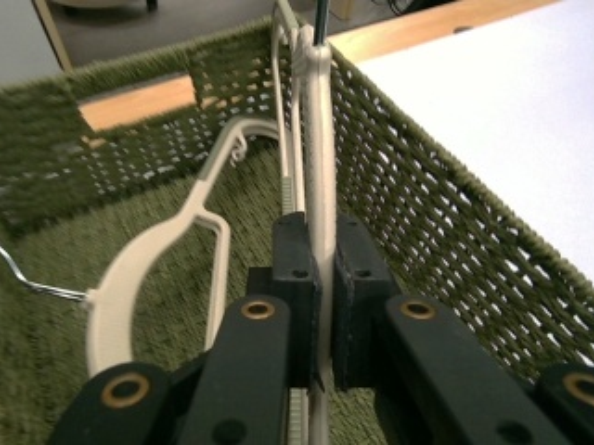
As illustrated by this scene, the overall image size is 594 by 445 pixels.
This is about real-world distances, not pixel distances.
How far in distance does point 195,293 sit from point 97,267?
0.254ft

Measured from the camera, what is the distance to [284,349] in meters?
0.063

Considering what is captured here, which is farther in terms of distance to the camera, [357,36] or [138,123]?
[357,36]

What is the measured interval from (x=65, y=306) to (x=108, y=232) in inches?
2.54

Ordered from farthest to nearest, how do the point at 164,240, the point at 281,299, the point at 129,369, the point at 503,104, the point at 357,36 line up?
1. the point at 357,36
2. the point at 503,104
3. the point at 164,240
4. the point at 281,299
5. the point at 129,369

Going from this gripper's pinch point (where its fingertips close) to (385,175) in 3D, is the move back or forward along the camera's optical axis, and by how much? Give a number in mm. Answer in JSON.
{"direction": "forward", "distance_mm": 168}

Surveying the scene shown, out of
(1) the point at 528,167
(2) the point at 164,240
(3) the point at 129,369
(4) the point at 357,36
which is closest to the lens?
(3) the point at 129,369

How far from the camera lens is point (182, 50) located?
0.273 meters

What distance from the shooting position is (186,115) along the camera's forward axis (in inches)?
12.33

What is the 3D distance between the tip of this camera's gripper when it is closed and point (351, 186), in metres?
0.219

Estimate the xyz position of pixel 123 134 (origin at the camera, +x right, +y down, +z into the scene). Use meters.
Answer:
(-0.131, -0.066, 0.295)

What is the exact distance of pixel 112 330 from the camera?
0.610ft

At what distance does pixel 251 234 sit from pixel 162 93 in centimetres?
22.4

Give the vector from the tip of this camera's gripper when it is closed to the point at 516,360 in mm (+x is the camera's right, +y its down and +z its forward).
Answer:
(125, 73, 127)

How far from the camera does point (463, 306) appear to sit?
26.5cm

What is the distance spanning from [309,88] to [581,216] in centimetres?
37.8

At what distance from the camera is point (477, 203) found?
0.717 ft

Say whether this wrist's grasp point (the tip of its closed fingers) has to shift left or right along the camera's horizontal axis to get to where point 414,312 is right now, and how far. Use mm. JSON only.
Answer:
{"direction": "right", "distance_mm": 18}

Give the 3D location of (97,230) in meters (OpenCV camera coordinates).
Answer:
(-0.158, 0.007, 0.310)

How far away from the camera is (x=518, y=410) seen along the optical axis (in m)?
0.051

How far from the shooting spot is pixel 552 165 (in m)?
0.410

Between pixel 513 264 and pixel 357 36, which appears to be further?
pixel 357 36

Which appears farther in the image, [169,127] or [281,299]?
[169,127]

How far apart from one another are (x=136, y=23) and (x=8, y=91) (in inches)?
65.77

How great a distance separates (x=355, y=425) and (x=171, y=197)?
22.0 centimetres

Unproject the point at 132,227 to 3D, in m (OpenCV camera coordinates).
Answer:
(-0.131, 0.004, 0.314)

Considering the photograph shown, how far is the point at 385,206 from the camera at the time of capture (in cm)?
29.6
